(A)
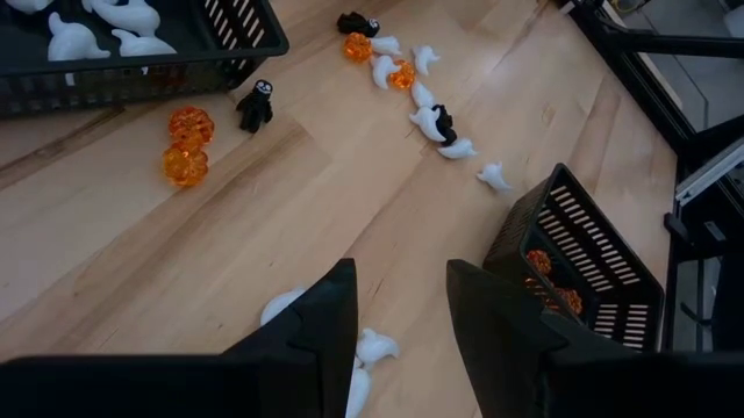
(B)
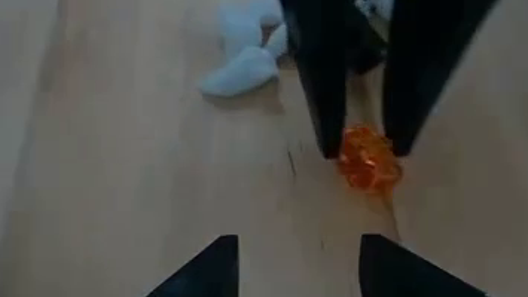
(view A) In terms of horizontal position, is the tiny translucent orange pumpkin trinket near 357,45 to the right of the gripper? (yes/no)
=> No
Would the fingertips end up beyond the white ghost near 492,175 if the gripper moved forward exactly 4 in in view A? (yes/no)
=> No
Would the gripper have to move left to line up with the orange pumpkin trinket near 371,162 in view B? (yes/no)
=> No
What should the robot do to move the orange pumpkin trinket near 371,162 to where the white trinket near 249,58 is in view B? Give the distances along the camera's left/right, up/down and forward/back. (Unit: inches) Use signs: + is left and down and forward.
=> [1.5, -1.6, 1.6]
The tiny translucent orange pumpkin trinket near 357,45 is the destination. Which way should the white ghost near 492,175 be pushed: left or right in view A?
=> left
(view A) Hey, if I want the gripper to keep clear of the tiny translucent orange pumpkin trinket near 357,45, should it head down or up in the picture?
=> down
